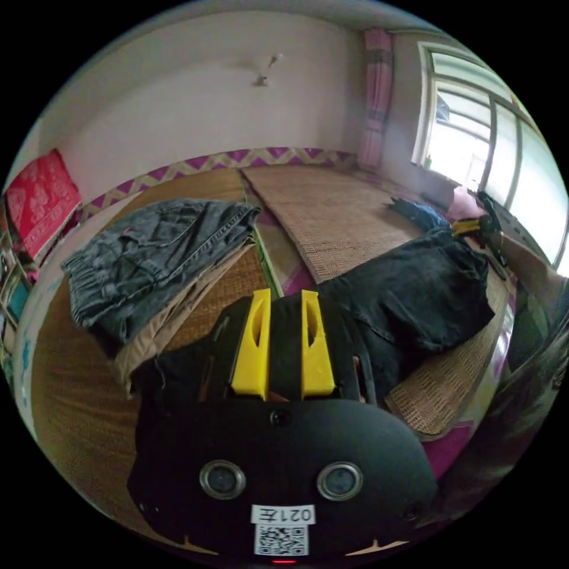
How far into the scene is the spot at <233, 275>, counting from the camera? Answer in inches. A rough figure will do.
15 in, roughly.
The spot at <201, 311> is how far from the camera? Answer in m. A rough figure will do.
Somewhere near 0.32 m.
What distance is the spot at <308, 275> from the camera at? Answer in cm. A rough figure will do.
Roughly 44 cm from the viewpoint.
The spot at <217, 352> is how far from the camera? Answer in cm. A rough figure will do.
Roughly 7 cm.
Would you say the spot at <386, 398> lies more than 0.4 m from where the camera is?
Nope
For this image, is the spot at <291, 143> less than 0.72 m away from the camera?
Nope
